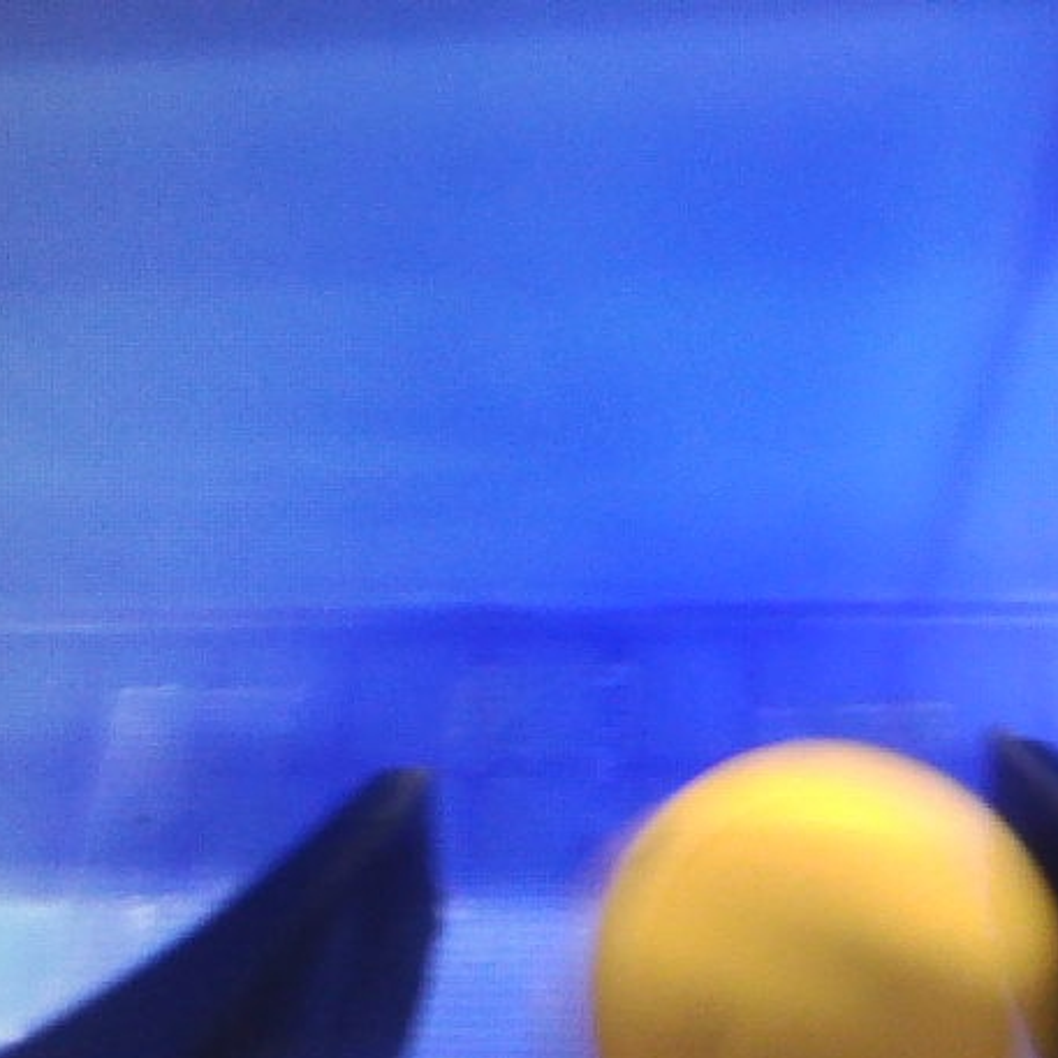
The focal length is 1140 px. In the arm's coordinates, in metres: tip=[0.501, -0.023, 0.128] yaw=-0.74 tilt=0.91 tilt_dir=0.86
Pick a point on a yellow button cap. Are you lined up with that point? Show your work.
Yellow button cap: pixel (823, 927)
Spot straight below the gripper: (716, 842)
Error right in the image: about 0.009 m
Error up in the image: about -0.013 m
Image right, in the arm's axes = (cos(yaw), sin(yaw)) = (cos(-0.74), sin(-0.74)) = (0.738, -0.674)
Image up, in the arm's axes = (-sin(yaw), cos(yaw)) = (0.674, 0.738)
Move = error right * image right + error up * image up = 0.009 * (0.738, -0.674) + (-0.013) * (0.674, 0.738) = (-0.002, -0.016) m
New position = tip + move = (0.501, -0.023) + (-0.002, -0.016) = (0.499, -0.039) m
Distance to move = sqrt((-0.002)^2 + (-0.016)^2) = 0.016 m
Lined up (within 0.02 m)? 0.016 < 0.02, so yes
